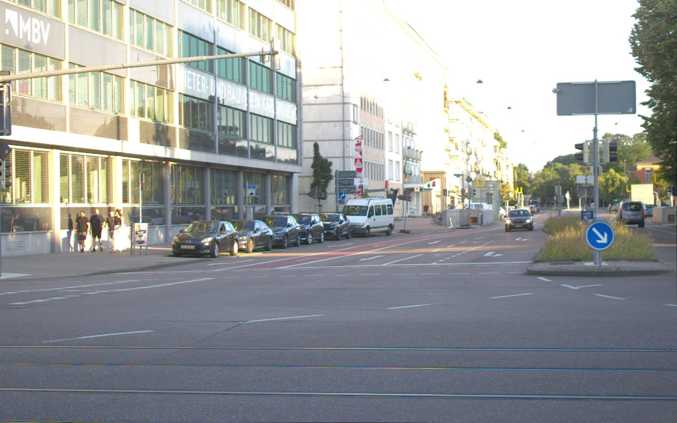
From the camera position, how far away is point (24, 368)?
37.3 ft

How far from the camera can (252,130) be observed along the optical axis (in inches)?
2910

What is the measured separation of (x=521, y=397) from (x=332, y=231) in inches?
2266

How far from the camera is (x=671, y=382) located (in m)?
9.96

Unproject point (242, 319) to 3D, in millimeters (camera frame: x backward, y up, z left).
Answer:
(-15983, -1478, 1244)

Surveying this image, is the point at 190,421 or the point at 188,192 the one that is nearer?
the point at 190,421

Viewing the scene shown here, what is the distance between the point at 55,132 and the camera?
46019mm

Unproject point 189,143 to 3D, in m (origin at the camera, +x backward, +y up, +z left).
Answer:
(-61.92, 3.25, 7.50)

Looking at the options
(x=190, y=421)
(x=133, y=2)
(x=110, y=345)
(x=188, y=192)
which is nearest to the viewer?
(x=190, y=421)

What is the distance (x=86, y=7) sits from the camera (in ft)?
164

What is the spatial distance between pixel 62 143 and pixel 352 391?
133 feet

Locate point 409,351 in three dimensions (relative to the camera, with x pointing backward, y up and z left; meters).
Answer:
(-12.45, -1.48, -0.75)

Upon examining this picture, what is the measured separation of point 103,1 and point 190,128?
11602 millimetres

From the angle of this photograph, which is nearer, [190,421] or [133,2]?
[190,421]

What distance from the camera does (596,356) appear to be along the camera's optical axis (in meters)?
11.8

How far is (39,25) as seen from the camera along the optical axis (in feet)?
148

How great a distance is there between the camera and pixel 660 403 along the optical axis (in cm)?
904

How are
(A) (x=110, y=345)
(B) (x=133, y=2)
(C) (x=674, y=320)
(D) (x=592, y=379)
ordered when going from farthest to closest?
(B) (x=133, y=2), (C) (x=674, y=320), (A) (x=110, y=345), (D) (x=592, y=379)

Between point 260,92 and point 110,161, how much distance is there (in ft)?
74.8

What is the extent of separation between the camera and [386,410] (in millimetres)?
8795

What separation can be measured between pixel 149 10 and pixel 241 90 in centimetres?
1486

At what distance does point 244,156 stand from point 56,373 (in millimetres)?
60303

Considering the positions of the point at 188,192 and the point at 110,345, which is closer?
the point at 110,345
